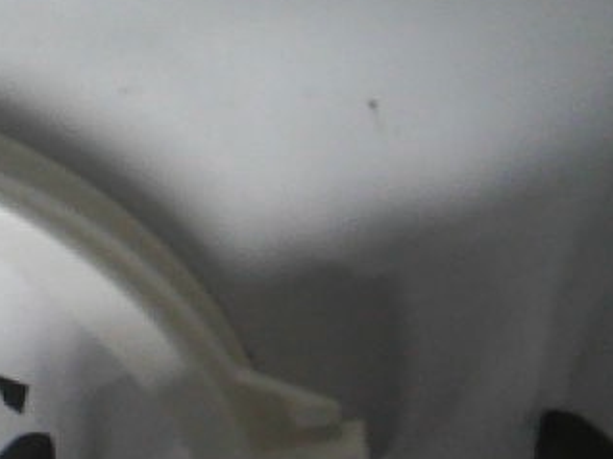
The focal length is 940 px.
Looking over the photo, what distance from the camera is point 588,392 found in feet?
0.385

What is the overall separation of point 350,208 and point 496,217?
0.057 feet

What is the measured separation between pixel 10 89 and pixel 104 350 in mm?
33

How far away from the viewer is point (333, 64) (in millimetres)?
107

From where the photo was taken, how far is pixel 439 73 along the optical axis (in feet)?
0.352

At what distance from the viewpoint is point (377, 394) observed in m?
0.118

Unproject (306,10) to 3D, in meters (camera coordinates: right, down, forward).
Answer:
(0.000, -0.025, 0.106)

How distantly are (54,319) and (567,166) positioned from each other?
2.54 inches

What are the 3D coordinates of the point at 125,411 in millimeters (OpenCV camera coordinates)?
(-23, 23, 119)

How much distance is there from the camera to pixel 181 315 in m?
0.106

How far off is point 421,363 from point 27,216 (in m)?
0.051

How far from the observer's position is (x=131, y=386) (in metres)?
0.117

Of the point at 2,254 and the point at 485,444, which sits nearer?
the point at 2,254

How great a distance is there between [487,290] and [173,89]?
4.4 cm

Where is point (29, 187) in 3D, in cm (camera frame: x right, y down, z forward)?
(-3.0, -0.5, 10.3)

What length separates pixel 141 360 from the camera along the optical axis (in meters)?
0.100

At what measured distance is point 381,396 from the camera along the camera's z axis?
0.118m

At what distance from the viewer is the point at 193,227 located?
112 millimetres
